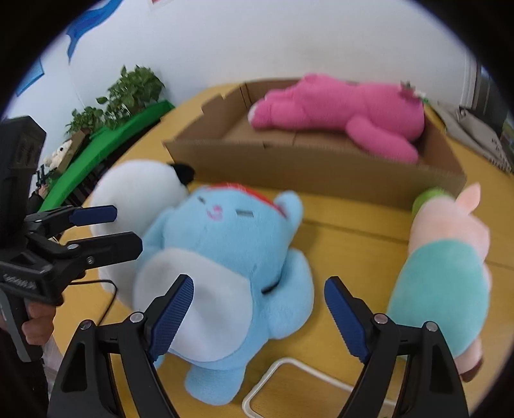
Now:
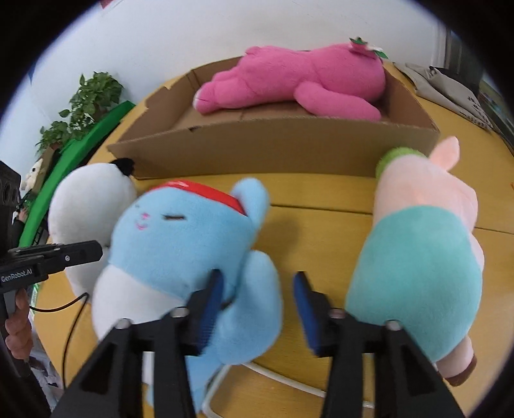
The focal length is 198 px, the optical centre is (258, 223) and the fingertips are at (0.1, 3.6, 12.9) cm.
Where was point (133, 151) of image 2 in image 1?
[193, 154]
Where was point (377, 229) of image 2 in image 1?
[416, 255]
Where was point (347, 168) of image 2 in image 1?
[386, 200]
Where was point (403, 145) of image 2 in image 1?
[438, 186]
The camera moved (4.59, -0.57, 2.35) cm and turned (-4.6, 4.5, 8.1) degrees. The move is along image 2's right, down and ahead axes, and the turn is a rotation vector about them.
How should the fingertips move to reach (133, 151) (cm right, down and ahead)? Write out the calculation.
In image 1: (193, 154)
Lens distortion: too large to triangulate
Depth by eye ≈ 22.1 cm
Right of the camera ≈ -17.3 cm
Down from the camera ≈ -9.9 cm
Offset = (right, down, depth) - fingertips = (-17.3, -9.9, 22.1) - (0.1, 3.6, 12.9) = (-17.4, -13.5, 9.2) cm
Between the fingers? no
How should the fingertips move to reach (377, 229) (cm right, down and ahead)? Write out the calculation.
In image 1: (416, 255)
Lens distortion: too large to triangulate
Depth by eye ≈ 11.3 cm
Right of the camera ≈ 7.8 cm
Down from the camera ≈ 0.4 cm
Offset = (right, down, depth) - fingertips = (7.8, 0.4, 11.3) - (0.1, 3.6, 12.9) = (7.7, -3.2, -1.6) cm
Between the fingers? no
